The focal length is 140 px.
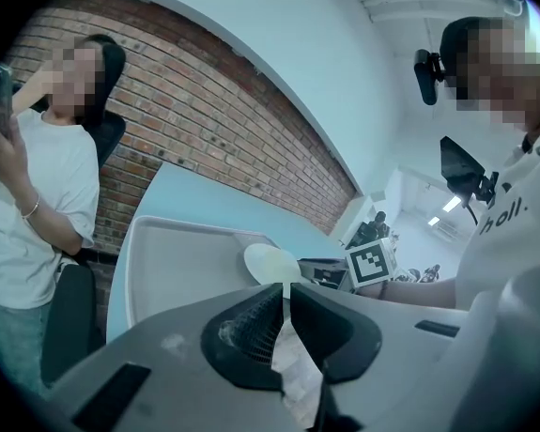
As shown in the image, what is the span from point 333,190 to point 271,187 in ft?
2.85

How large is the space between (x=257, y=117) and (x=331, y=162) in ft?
2.87

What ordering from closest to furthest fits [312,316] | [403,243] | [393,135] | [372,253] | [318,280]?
[312,316], [372,253], [318,280], [393,135], [403,243]

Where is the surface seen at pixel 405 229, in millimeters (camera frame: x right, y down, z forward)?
(4932, 516, 3899)

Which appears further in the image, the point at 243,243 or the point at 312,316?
the point at 243,243

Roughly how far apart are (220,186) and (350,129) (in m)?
1.19

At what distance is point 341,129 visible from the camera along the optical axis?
0.97 metres

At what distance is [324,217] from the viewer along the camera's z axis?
171.2 cm

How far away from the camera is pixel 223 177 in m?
0.84

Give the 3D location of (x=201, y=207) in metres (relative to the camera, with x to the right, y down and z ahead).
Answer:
(-0.217, -0.028, 0.429)

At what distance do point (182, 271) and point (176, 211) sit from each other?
0.674 feet

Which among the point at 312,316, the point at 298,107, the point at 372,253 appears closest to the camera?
the point at 312,316

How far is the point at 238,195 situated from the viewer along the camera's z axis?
79.0 centimetres

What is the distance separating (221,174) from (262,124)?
0.40m

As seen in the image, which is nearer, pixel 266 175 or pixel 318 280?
pixel 318 280

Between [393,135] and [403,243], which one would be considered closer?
[393,135]

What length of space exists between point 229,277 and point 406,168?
8.327 ft

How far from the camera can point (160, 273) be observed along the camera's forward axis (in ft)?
0.49

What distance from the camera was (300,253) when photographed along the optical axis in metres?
0.52

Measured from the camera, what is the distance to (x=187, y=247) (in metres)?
0.23

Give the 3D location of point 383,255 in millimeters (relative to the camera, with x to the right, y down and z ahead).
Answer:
(174, 63, 176)

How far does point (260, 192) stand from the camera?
3.395ft

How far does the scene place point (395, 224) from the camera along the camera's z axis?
4.15 m
